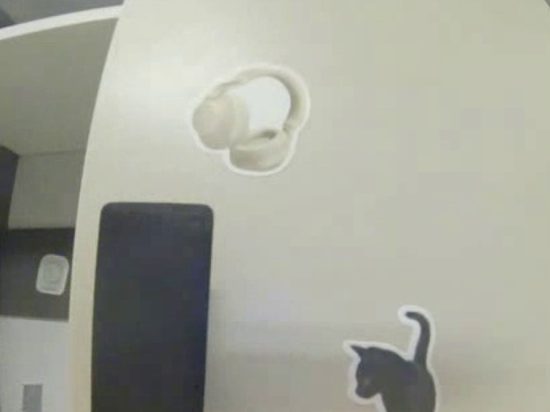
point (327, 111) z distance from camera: 16cm
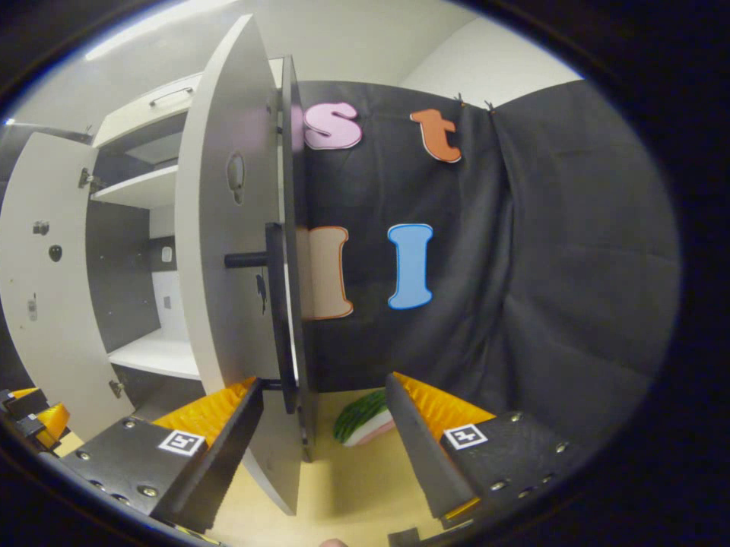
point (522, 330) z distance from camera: 70cm
